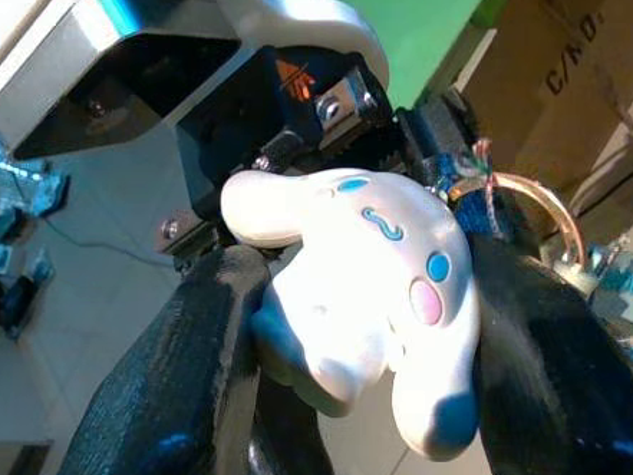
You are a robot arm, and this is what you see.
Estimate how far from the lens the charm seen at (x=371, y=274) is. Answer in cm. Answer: 8.3 cm
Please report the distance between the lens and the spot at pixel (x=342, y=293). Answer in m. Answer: 0.083 m
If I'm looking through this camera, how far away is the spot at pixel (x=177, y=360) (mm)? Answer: 66 mm
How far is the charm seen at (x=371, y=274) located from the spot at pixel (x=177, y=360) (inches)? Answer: 1.2 in
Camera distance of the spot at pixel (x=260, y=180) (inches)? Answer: 4.4 in
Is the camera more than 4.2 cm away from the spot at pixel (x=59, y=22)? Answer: yes
